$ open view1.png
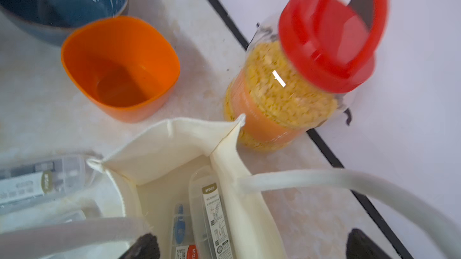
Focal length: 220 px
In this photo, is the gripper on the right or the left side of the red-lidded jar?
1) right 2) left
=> 2
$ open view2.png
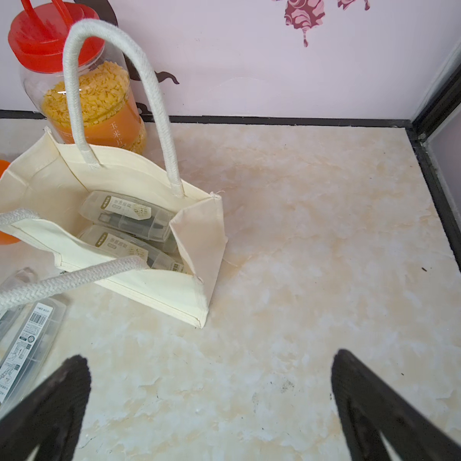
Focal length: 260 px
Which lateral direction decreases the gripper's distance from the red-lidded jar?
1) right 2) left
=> 2
